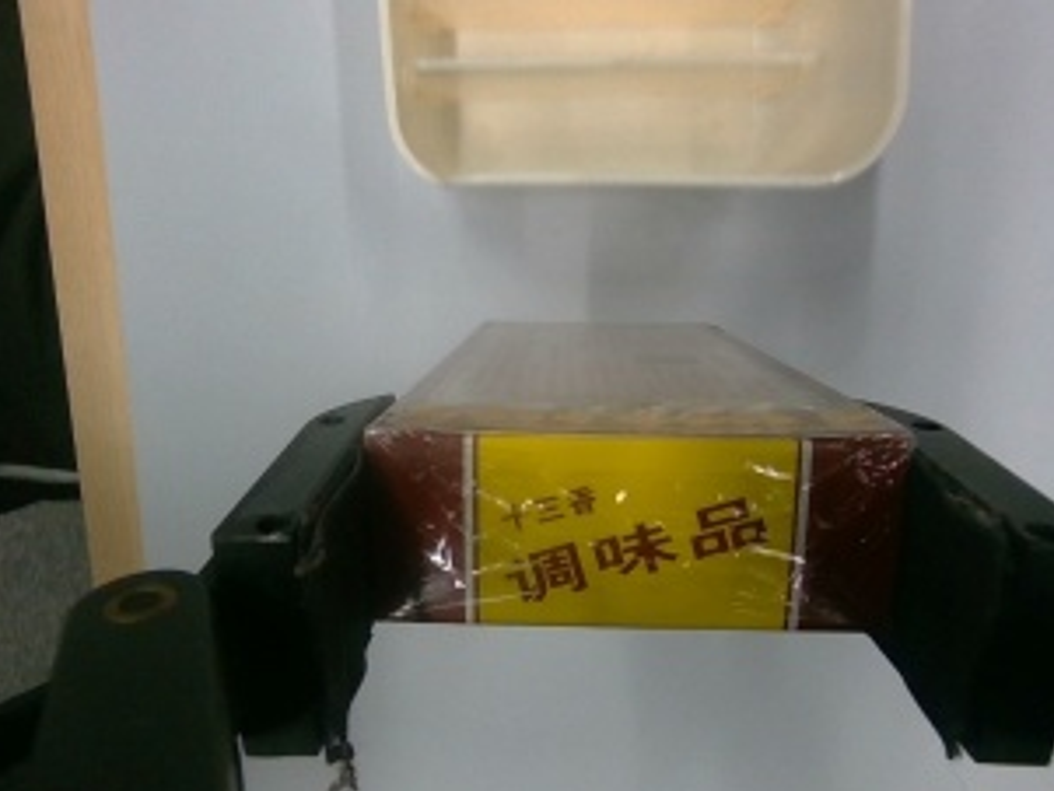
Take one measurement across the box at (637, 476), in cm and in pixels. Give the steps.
Actual span ≈ 5.1 cm
Opposite edges: (372, 471), (900, 481)
Span in pixels = √((900 − 372)² + (481 − 471)²) = 528 px
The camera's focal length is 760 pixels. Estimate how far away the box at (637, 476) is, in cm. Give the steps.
Distance = focal length × actual span ÷ span in pixels = 760 × 5.1 ÷ 528 = 7.3 cm
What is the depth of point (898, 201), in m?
0.296
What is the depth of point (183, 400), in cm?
30.4
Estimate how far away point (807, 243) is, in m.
0.299
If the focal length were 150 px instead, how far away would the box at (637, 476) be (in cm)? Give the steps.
Distance = focal length × actual span ÷ span in pixels = 150 × 5.1 ÷ 528 = 1.4 cm
